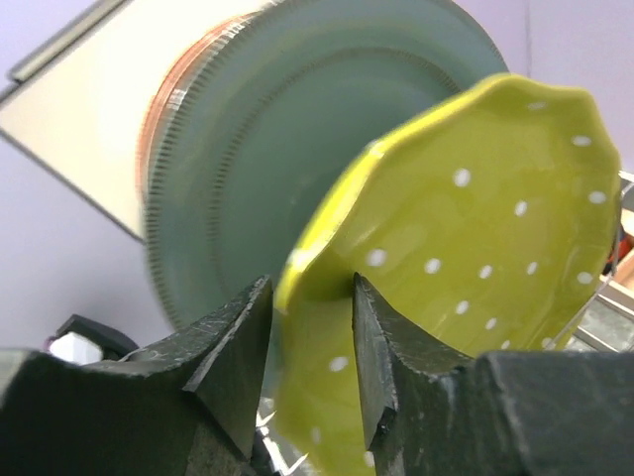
Q1. which is deeper the spot at pixel column 453, row 165 or the spot at pixel column 247, row 335
A1. the spot at pixel column 453, row 165

Q2. Next, the distance between the spot at pixel column 247, row 335 and the spot at pixel column 312, row 176.
A2. around 10.3 centimetres

Q3. Would you say the spot at pixel column 326, row 161 sits under 40 centimetres away from the camera? Answer yes or no.
A3. yes

Q4. I want to know how far the spot at pixel column 318, row 424 is from the camera.
A4. around 15.7 centimetres

